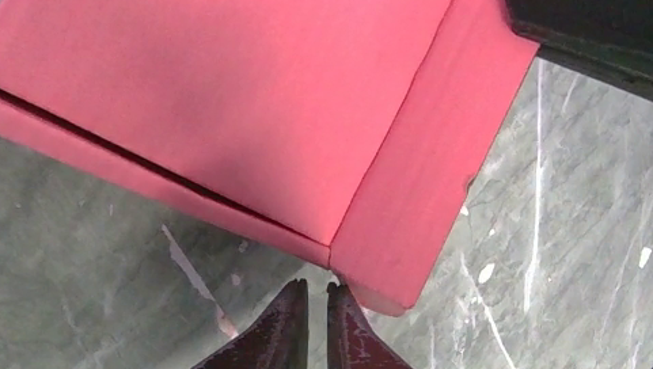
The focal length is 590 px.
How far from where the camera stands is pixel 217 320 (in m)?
0.15

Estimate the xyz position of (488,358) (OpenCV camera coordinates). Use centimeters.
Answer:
(6.2, 6.7, 21.9)

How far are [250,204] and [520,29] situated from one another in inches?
2.79

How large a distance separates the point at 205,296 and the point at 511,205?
0.374ft

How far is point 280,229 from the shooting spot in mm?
126

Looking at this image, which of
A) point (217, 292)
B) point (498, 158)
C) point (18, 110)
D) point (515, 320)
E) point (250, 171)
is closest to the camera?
point (18, 110)

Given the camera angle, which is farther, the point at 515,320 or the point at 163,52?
the point at 515,320

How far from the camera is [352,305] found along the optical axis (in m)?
0.12

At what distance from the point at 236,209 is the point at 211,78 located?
27 mm

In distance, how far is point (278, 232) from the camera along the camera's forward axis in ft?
0.41

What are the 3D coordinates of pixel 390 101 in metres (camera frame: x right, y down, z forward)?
(0.015, -0.019, 0.134)

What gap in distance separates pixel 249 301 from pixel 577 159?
139mm

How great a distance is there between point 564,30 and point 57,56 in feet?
0.32

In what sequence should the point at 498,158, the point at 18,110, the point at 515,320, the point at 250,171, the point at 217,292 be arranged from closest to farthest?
the point at 18,110, the point at 250,171, the point at 217,292, the point at 498,158, the point at 515,320

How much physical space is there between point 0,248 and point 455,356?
0.15 m

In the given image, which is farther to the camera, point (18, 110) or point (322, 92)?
point (322, 92)

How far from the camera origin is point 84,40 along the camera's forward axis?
0.10 metres

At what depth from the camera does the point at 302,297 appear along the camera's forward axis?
0.427 ft

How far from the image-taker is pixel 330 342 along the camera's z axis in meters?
0.10

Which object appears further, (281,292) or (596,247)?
(596,247)

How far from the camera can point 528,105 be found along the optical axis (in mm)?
200

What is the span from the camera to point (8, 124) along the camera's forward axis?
9.3 centimetres

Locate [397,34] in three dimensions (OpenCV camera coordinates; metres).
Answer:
(0.016, -0.033, 0.131)
